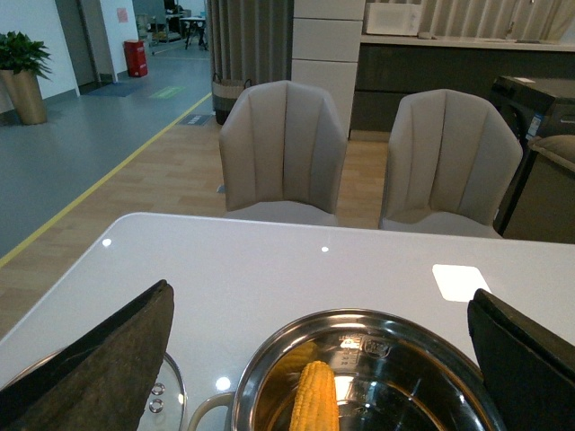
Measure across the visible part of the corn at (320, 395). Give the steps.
Actual size ≈ 3.6 cm
Edges: (296, 395), (335, 395)
Size in the image = 335 − 296 = 39 px
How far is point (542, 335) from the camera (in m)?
0.079
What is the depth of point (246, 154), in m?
1.392
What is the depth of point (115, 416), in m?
0.074
